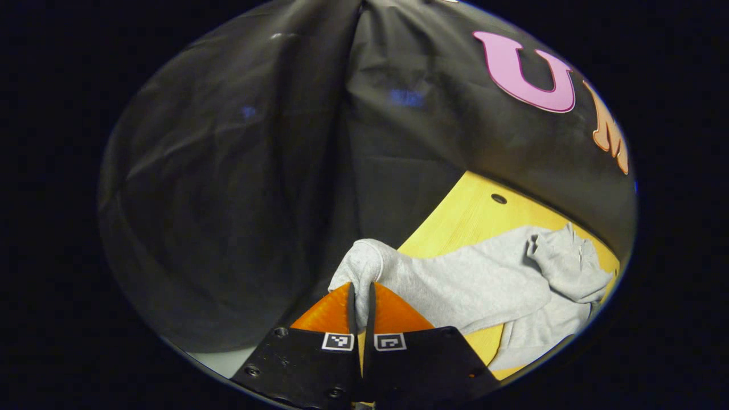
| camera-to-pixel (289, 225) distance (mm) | 491 |
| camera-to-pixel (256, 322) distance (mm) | 465 |
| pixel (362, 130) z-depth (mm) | 575 |
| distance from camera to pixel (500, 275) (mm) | 210 |
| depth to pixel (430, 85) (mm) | 408 |
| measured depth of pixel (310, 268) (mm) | 664 |
